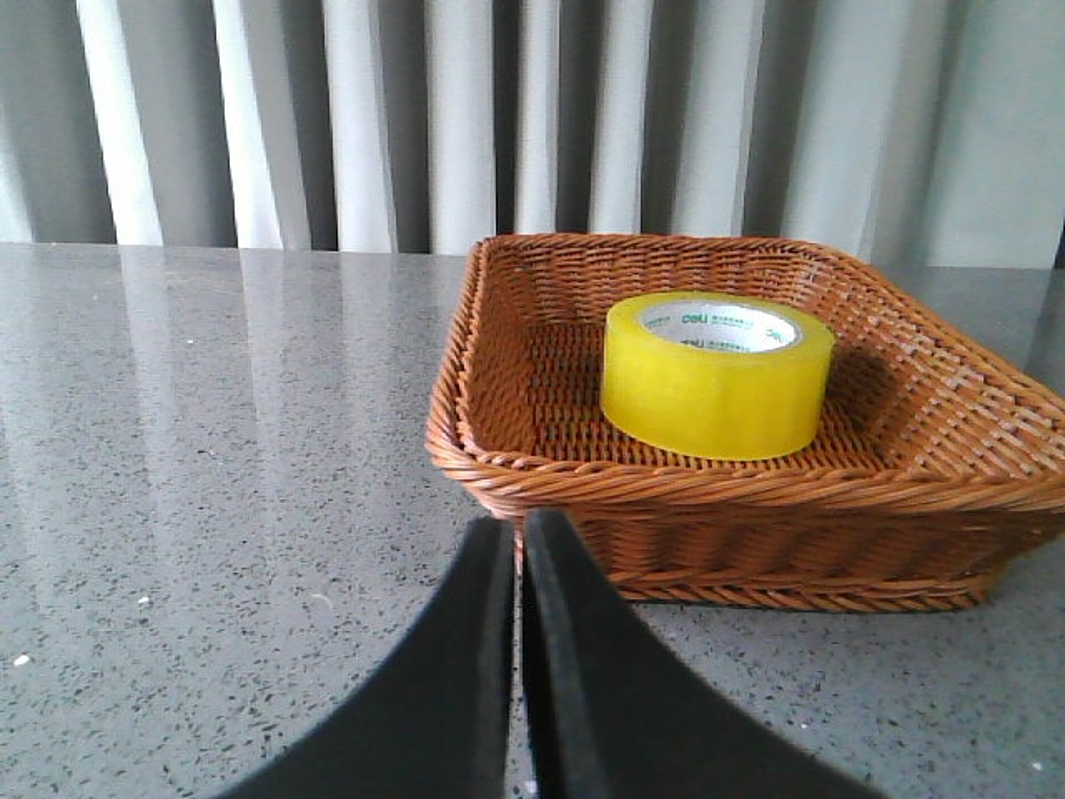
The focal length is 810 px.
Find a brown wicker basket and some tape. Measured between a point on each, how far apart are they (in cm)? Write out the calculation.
Brown wicker basket: pixel (916, 511), depth ≈ 25.0 cm
Tape: pixel (711, 375), depth ≈ 36.5 cm
Difference in the image plane ≈ 5.4 cm
Depth difference = 36.5 - 25.0 = 11.5 cm
Straight-line distance = √(difference in the image plane² + depth difference²) = √(5.4² + 11.5²) = 12.7 cm
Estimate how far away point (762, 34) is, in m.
0.705
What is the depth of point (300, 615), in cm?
29.1
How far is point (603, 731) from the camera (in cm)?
6.4
